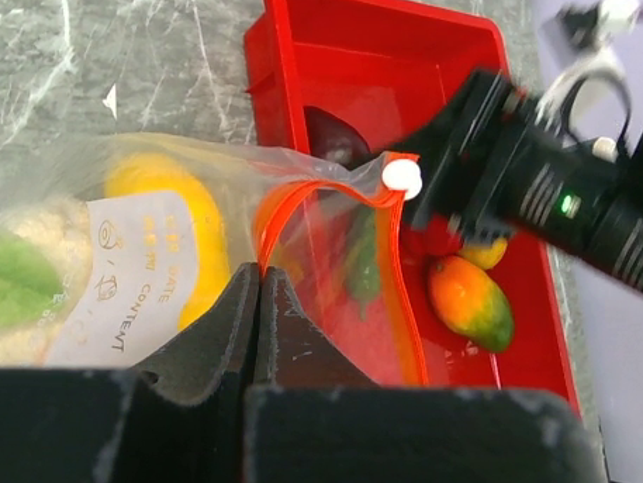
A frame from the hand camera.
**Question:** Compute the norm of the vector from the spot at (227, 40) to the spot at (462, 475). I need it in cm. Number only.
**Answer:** 47.9

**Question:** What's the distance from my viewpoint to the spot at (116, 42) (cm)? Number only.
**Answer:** 40.2

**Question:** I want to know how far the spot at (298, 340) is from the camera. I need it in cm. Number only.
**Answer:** 9.5

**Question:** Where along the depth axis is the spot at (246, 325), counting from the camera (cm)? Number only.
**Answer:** 10.2

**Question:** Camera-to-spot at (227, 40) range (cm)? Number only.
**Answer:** 46.3

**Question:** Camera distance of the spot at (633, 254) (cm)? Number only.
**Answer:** 28.9

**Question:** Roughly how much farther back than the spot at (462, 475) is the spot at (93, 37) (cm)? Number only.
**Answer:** 36.0

